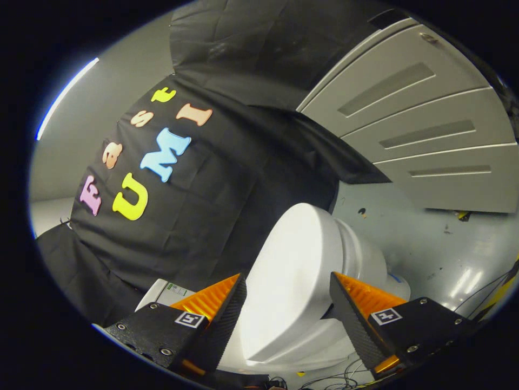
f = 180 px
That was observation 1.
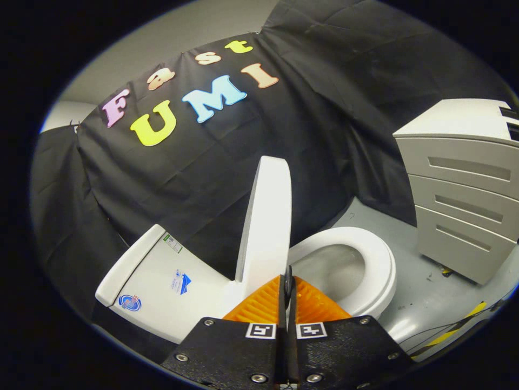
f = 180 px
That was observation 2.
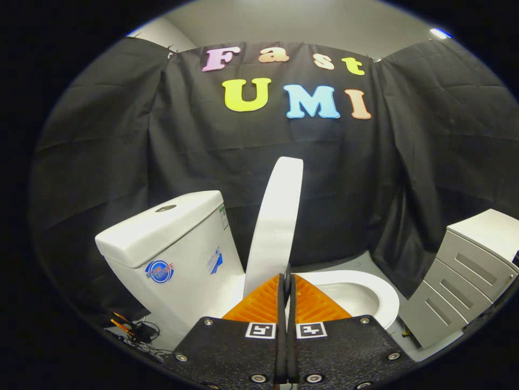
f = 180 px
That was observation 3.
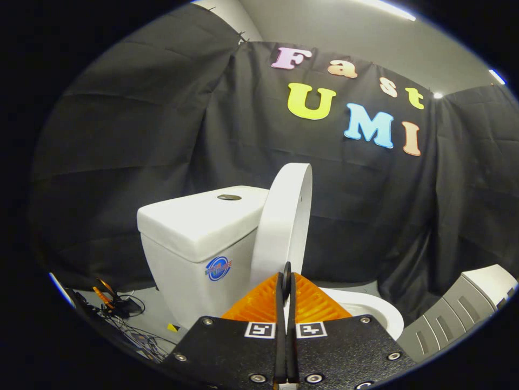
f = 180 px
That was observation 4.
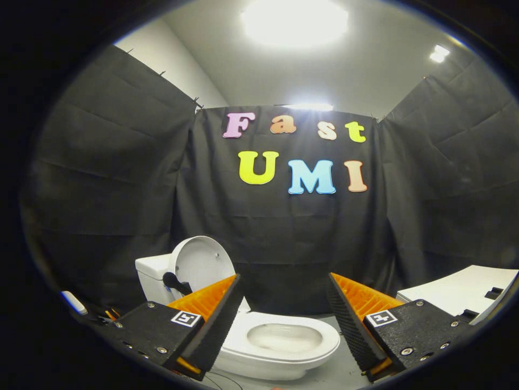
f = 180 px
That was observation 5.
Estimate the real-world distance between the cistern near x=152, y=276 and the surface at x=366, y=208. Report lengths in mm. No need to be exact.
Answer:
1352 millimetres.
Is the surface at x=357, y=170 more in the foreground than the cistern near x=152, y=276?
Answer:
No.
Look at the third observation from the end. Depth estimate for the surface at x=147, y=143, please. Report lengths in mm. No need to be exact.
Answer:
908 millimetres.
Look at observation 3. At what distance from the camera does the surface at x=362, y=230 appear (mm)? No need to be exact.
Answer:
1099 millimetres.
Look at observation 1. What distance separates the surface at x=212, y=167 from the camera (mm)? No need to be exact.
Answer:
1101 millimetres.
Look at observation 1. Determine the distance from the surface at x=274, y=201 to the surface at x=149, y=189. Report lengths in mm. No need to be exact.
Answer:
874 millimetres.
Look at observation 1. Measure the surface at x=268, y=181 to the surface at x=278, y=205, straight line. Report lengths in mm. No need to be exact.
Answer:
178 millimetres.
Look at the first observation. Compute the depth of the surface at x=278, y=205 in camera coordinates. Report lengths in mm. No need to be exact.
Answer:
1093 millimetres.
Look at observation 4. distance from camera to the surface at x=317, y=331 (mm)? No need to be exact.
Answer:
54 millimetres.
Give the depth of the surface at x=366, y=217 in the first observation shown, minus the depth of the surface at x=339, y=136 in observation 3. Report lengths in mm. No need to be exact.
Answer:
-312 millimetres.
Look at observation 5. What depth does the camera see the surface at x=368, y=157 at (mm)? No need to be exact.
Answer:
1285 millimetres.
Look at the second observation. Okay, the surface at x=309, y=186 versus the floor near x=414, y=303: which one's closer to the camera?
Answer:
The floor near x=414, y=303.
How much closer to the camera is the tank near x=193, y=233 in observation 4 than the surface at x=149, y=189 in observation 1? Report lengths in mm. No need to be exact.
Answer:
907 millimetres.
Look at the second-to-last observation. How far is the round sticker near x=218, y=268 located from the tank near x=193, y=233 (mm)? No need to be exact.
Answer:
66 millimetres.
